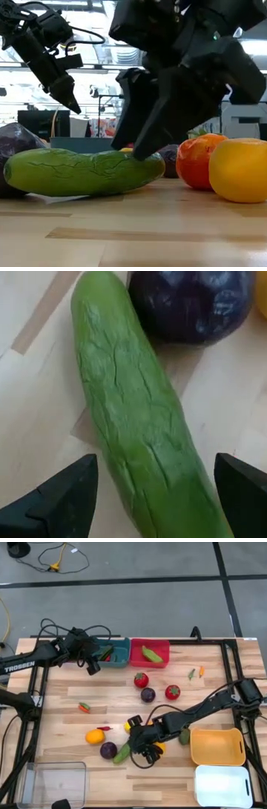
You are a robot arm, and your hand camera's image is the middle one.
Question: tcp to the green cucumber at (141, 436) along the approach axis, how far
I need it in cm. Just the number.
Answer: 1.0

Question: tcp to the purple cabbage at (192, 301) along the approach axis, how far
I need it in cm. Just the number.
Answer: 4.1

Question: Must the end effector translate rightward to align with the purple cabbage at (192, 301)?
Answer: yes

